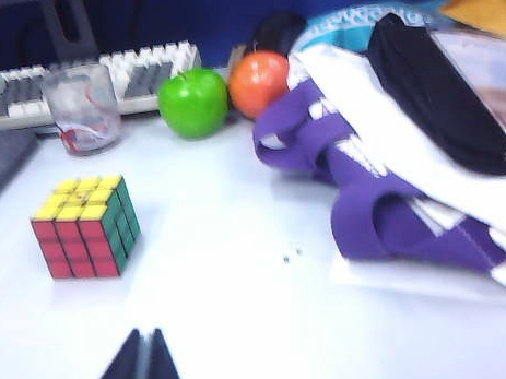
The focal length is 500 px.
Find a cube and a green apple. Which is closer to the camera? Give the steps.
Cube: at (84, 224), depth ≈ 35.2 cm
Green apple: at (193, 107), depth ≈ 52.7 cm
Compare the depths: 35.2 < 52.7
Closer: cube
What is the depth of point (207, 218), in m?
0.419
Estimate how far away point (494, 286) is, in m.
0.297
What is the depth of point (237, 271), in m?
0.355
